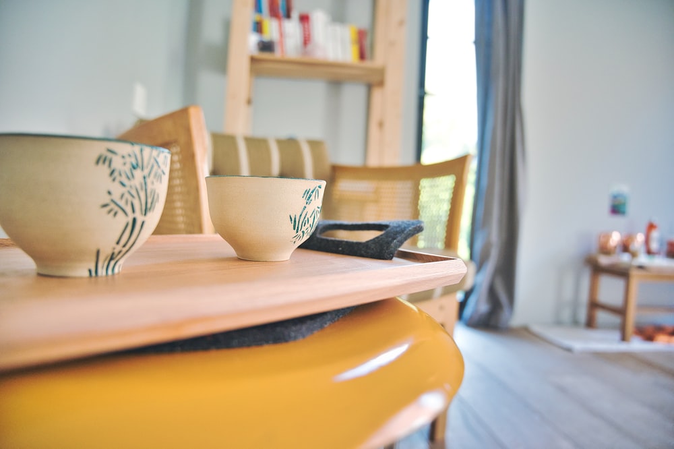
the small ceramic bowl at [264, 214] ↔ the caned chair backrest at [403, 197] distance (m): 0.84
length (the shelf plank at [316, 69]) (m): 0.50
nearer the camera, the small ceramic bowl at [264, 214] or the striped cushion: small ceramic bowl
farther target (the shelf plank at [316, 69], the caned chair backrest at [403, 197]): shelf plank
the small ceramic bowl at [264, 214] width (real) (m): 0.12
